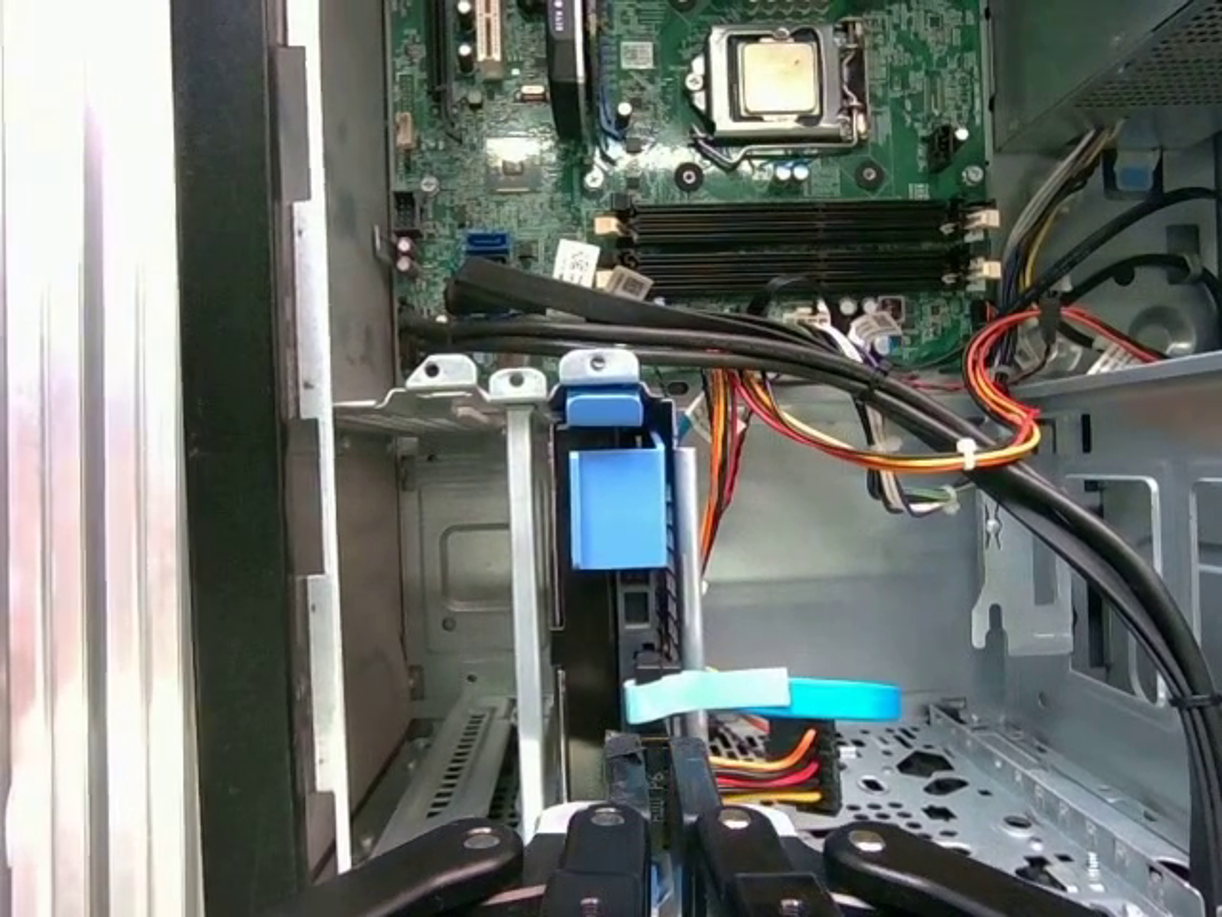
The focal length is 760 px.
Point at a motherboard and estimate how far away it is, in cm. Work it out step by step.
Location: (701, 148)
Edge pixels: (392, 182), (986, 182)
Size in the image = 986 - 392 = 594 px
Real size: about 24.5 cm
Distance from the camera = focal length * real size / size in the image = 760 * 24.5 / 594 = 31.3 cm
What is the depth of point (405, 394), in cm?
16.9
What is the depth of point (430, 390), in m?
0.17
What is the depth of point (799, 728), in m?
0.17
